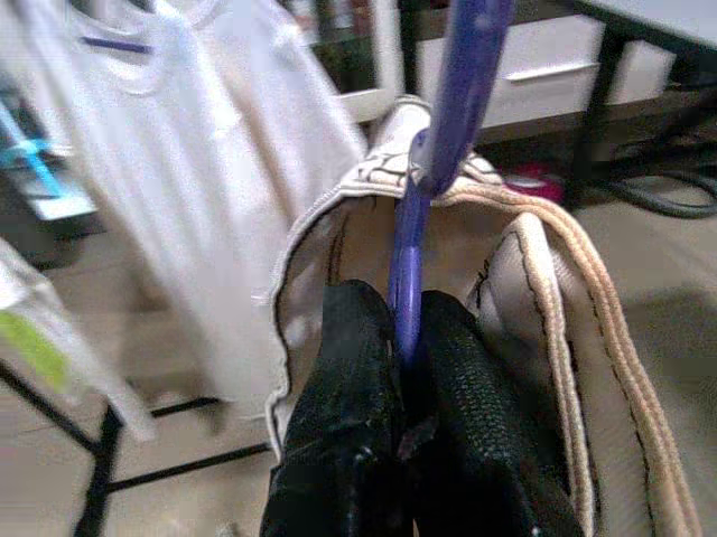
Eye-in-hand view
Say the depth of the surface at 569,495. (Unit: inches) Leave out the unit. 2.9
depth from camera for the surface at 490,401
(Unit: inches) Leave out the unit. 2.4
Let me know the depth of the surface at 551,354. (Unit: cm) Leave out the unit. 7.7
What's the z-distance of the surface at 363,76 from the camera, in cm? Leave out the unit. 91.1
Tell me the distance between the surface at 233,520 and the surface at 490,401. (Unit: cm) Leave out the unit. 85.2
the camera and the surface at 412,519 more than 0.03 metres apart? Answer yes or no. Yes
